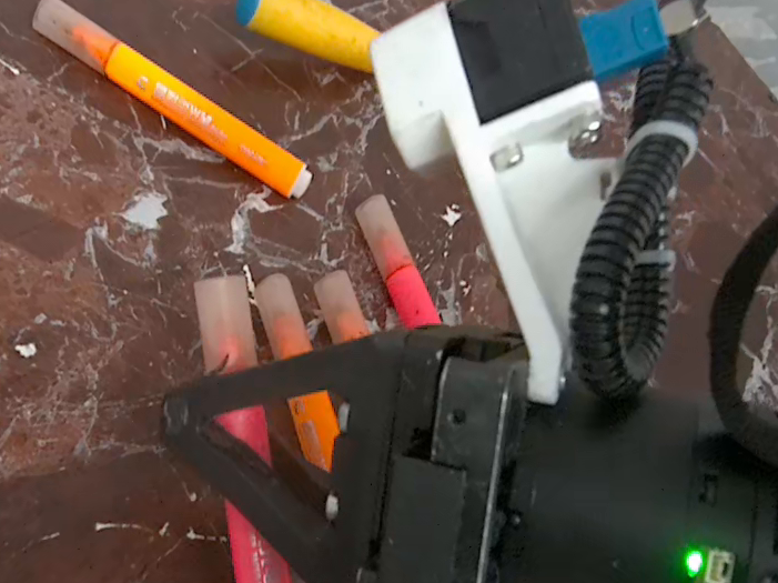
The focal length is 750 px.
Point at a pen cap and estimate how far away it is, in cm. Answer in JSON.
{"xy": [57, 20], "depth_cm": 31.9}
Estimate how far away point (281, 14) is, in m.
0.353
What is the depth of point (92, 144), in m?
0.309
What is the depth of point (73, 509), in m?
0.236
